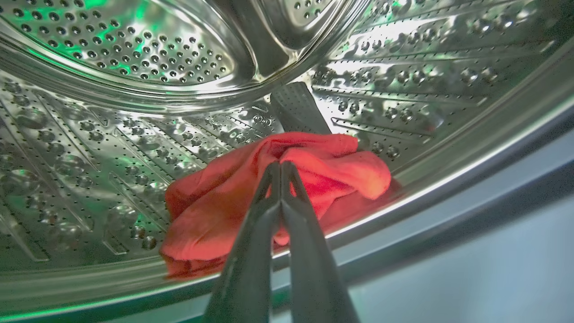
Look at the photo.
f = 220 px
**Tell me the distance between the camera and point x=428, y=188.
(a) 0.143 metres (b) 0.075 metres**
a

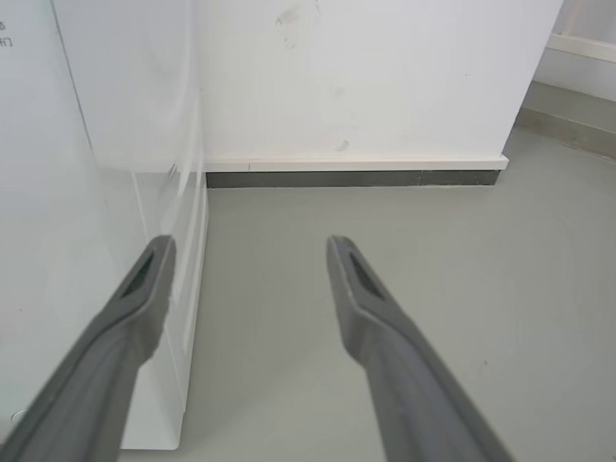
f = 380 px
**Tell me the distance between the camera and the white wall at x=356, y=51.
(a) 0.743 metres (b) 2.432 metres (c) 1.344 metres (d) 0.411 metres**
a

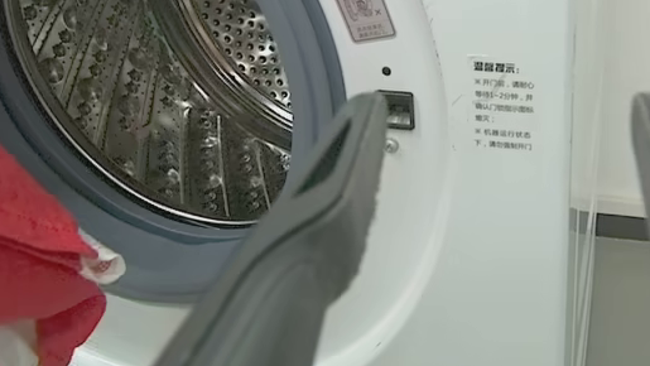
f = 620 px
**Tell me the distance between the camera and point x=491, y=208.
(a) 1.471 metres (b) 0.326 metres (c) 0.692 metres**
b

